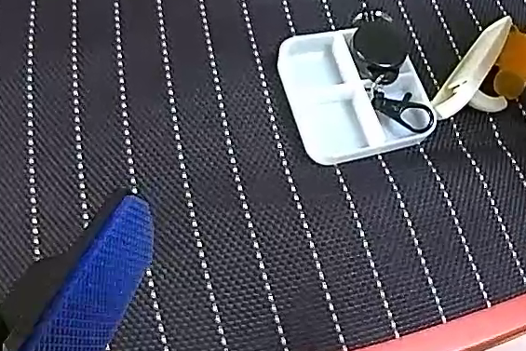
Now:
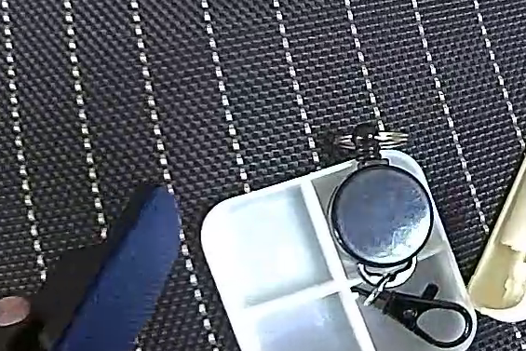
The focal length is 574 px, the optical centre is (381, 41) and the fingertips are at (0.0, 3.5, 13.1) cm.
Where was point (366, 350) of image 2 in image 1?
[367, 131]
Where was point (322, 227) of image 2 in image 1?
[345, 57]
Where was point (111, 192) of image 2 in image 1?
[214, 39]
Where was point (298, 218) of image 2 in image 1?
[331, 55]
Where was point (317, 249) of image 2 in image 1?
[340, 73]
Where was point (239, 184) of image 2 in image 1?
[296, 34]
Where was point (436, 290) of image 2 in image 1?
[412, 97]
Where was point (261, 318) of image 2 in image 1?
[306, 105]
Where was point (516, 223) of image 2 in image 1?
[455, 80]
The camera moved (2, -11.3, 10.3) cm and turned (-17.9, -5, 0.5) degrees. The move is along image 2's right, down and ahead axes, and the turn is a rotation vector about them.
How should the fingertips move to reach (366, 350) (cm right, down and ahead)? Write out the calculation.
In image 1: (367, 131)
Lens distortion: too large to triangulate
Depth ≈ 12.6 cm
Right of the camera ≈ -0.4 cm
Down from the camera ≈ 7.6 cm
From the fingertips = (right, down, depth) - fingertips = (-0.4, 7.6, 12.6) - (0.0, 3.5, 13.1) = (-0.4, 4.1, -0.5) cm
Between the fingers? no
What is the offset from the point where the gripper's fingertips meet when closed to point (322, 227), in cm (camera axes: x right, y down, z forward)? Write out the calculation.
In image 1: (345, 57)
Lens distortion: small
Corrected for the turn = (345, 57) rotated by (17.9, 5, -0.5) degrees = (394, -127)
Parallax in y = -127 - 227 = -354 px
Pixels from centre = -127 - 41 = -168 px
Depth = (focal length · move down - pixels from centre · move ahead) / parallax = (574 · (-11.3) - (-168) · 10.3) / (-354) = (-6486.2 - (-1730.4)) / (-354) = -4755.8 / (-354) = 13.4 cm
Right of the camera ≈ -1.4 cm
Down from the camera ≈ 4.5 cm
From the fingertips = (right, down, depth) - fingertips = (-1.4, 4.5, 13.4) - (0.0, 3.5, 13.1) = (-1.4, 1.0, 0.3) cm
Between the fingers? maybe
